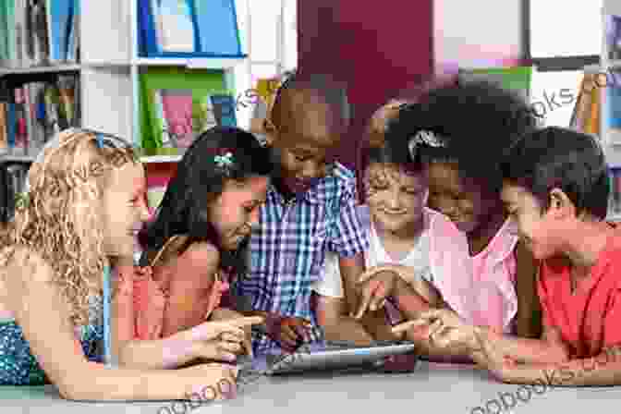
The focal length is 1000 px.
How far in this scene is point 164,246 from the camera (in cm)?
198

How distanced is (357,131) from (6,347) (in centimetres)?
129

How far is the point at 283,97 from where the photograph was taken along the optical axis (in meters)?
2.01

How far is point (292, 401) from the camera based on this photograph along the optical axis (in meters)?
1.57

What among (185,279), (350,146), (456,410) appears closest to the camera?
(456,410)

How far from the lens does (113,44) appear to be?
389 cm

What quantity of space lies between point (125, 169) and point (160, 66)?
7.70 feet

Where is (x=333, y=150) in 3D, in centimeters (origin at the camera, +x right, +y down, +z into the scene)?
(4, -11, 198)

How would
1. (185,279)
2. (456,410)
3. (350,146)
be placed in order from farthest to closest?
(350,146)
(185,279)
(456,410)

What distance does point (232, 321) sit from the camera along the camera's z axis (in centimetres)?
171

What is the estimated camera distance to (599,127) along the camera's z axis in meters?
3.87

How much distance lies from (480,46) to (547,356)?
1.27 metres

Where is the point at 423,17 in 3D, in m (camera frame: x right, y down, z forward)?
(0.30, -0.50, 2.62)

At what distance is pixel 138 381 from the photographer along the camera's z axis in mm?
1586

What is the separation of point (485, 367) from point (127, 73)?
8.35 feet

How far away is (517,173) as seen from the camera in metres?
1.69

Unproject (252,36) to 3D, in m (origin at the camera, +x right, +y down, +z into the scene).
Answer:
(-0.40, -1.19, 6.93)

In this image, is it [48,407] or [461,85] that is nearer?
[48,407]

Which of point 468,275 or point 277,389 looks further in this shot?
point 468,275

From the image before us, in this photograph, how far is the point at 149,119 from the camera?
3.90m

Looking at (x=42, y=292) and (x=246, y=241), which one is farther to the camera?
(x=246, y=241)

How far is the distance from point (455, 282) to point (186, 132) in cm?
220

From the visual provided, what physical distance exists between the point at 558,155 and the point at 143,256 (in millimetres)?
875
